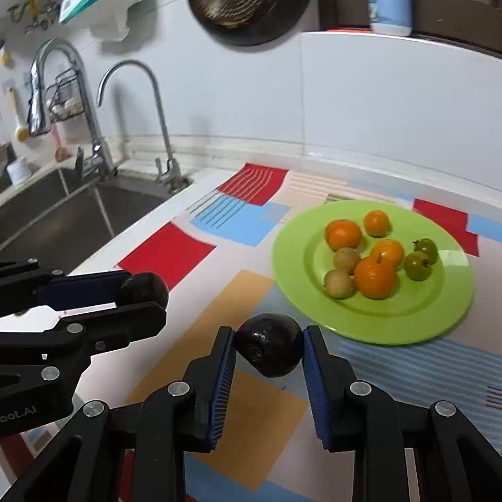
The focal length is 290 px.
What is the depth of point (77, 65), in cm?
42.7
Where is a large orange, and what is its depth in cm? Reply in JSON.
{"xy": [374, 280], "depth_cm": 24.4}
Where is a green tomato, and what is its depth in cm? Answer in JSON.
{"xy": [416, 262], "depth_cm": 26.1}
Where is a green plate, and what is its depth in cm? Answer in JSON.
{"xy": [421, 309], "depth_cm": 23.7}
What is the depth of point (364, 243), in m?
0.323
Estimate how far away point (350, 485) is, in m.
0.140
